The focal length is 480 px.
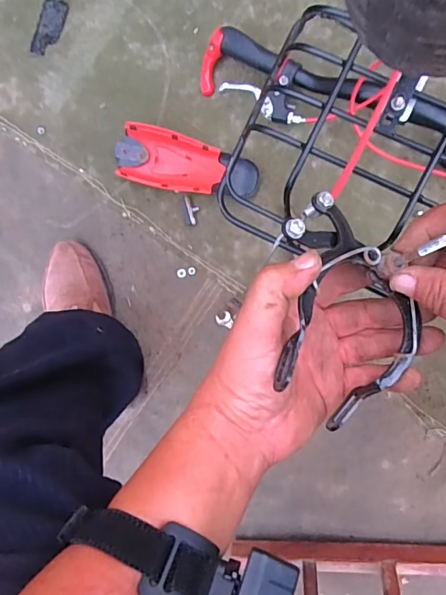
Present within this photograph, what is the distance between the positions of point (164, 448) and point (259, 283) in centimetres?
10.9

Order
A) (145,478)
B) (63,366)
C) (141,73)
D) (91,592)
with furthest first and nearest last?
(141,73) > (63,366) > (145,478) > (91,592)

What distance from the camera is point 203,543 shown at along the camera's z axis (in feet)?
0.815

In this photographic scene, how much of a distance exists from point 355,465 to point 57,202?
1.881 ft

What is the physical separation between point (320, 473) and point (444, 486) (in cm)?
16.3

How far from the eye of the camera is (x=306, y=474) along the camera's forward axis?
2.210ft

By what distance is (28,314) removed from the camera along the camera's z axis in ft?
2.428

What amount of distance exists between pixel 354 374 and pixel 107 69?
1.954 feet

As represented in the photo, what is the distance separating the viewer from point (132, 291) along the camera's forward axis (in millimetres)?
704

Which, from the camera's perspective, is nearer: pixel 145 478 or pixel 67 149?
pixel 145 478

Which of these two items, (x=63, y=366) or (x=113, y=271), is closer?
(x=63, y=366)

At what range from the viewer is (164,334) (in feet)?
2.308

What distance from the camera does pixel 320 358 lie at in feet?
1.047

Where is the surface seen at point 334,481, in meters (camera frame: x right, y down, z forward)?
(0.156, 0.257, 0.669)

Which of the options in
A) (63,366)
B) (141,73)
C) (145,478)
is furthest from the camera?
(141,73)

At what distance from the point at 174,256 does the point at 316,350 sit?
0.411m

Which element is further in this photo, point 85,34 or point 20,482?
point 85,34

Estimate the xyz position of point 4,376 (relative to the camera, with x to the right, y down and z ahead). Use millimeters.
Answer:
(-178, 64, 393)

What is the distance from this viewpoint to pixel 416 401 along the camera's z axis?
2.119 ft

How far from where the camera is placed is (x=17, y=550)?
0.261 meters

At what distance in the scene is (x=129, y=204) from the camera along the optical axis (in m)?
0.700

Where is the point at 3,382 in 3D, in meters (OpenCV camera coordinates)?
(-0.173, 0.067, 0.380)

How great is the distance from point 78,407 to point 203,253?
32.1 centimetres
